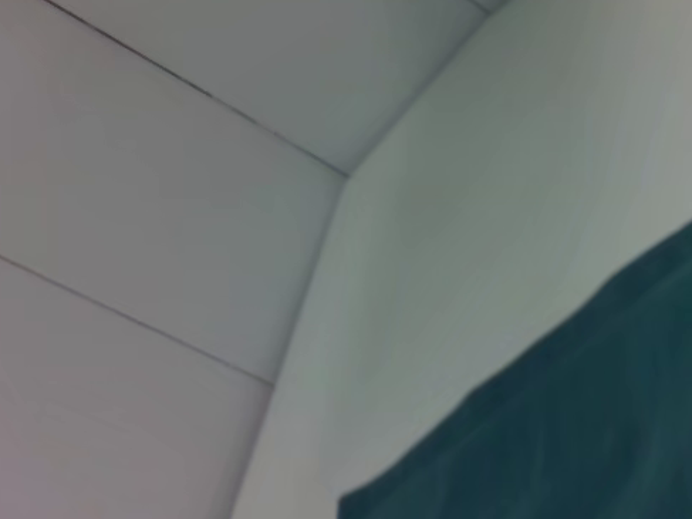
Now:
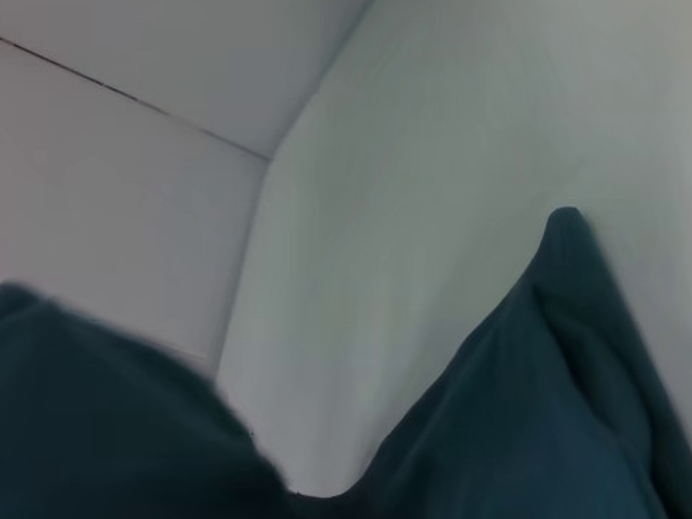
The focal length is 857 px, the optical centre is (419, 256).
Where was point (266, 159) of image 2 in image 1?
[345, 176]
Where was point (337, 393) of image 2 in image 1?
[406, 418]
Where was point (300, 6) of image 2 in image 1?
[400, 33]
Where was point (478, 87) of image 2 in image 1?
[577, 139]
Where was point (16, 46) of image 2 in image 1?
[125, 43]
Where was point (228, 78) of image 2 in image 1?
[320, 94]
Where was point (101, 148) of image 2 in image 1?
[193, 148]
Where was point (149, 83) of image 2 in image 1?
[245, 90]
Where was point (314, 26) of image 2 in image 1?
[410, 53]
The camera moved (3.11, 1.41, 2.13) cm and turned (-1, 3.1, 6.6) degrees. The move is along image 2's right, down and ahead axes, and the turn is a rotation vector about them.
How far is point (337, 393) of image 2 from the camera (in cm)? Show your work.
Match in image 1: (406, 418)
Lens distortion: small
With the camera's turn undone = (406, 418) rotated by (1, -3.1, -6.6) degrees = (378, 406)
Shift in x = 378 − 337 = 41 px
Pixels from centre = 378 − 419 = -41 px
Depth = (focal length × move right − pixels from centre × move ahead) ÷ shift = (857 × 3.11 − (-41) × 2.13) ÷ 41 = (2665.27 − (-87.33)) ÷ 41 = 2752.6 ÷ 41 = 67.1 cm
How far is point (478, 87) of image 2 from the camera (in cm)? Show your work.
Match in image 1: (577, 139)
Lens distortion: small
With the camera's turn undone = (577, 139) rotated by (1, -3.1, -6.6) degrees = (515, 110)
Shift in x = 515 − 478 = 37 px
Pixels from centre = 515 − 419 = 96 px
Depth = (focal length × move right − pixels from centre × move ahead) ÷ shift = (857 × 3.11 − 96 × 2.13) ÷ 37 = (2665.27 − 204.48) ÷ 37 = 2460.79 ÷ 37 = 66.5 cm
